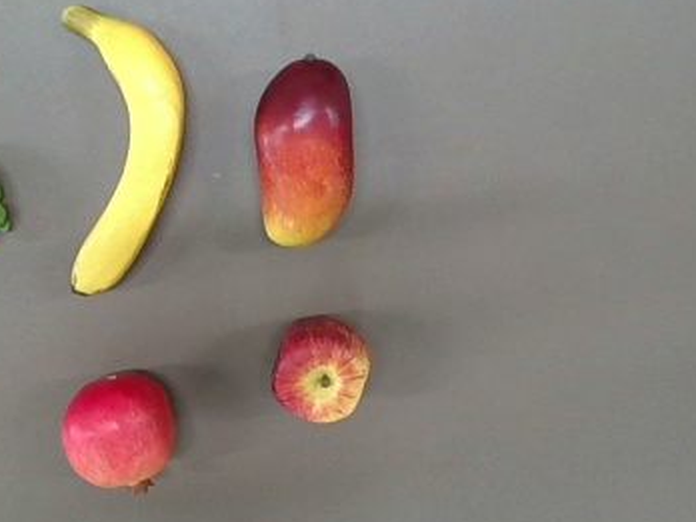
The long yellow banana near (133, 153) sits 493 millimeters from the camera.
Pixel (529, 379) sits 598 millimeters from the camera.
Pixel (615, 489) sits 631 millimeters from the camera.
The apple near (323, 367) sits 516 millimeters from the camera.
Pixel (609, 65) sits 541 millimeters from the camera.
Pixel (145, 247) sits 541 millimeters from the camera.
Of pixel (77, 209) and pixel (299, 519), the camera is closer to pixel (77, 209).
